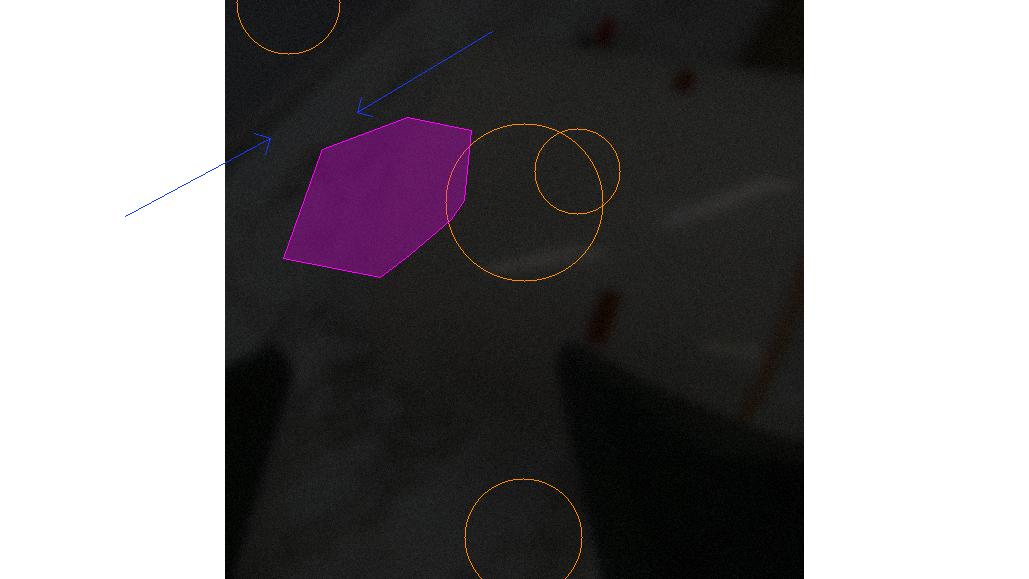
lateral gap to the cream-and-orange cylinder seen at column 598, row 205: Right 0.069m
